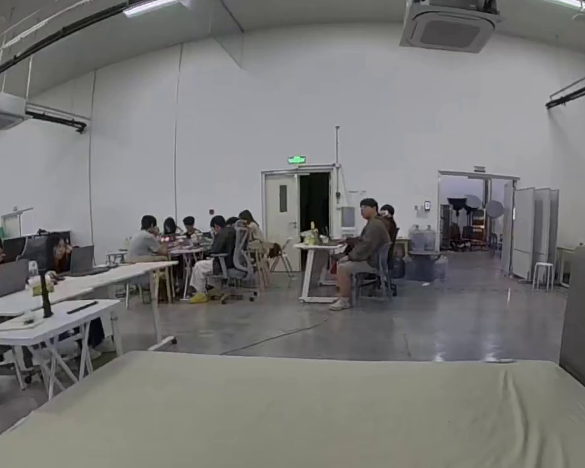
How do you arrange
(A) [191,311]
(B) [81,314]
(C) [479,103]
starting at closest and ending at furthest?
(B) [81,314] → (A) [191,311] → (C) [479,103]

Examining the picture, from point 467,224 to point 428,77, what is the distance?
3194 millimetres

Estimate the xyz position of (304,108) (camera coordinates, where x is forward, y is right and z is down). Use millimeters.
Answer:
(7105, 182, -2511)

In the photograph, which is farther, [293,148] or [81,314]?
[293,148]

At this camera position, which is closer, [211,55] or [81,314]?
[81,314]

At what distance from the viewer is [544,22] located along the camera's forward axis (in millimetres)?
5254

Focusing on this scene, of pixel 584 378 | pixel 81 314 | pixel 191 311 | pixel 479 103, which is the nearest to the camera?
pixel 584 378

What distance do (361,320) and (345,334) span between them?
51.3 cm

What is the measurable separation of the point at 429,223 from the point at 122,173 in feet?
22.226

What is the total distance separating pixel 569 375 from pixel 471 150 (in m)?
6.379

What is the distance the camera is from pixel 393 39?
6705mm

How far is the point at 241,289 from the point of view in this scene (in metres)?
5.273

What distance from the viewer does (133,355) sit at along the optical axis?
1.522 m

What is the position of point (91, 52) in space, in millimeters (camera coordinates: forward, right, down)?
(7126, -4683, -4363)

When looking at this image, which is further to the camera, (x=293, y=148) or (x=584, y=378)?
(x=293, y=148)

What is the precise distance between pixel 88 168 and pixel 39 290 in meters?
7.503

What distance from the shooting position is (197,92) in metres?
7.546

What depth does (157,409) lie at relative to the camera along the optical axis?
101.5cm

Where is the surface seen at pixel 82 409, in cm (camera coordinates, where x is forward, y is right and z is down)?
(100.4, -73.5, 53.1)

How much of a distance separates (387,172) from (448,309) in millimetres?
3537

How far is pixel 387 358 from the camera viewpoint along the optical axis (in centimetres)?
254.7

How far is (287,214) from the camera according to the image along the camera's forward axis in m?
7.267

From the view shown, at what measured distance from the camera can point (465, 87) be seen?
6461 millimetres
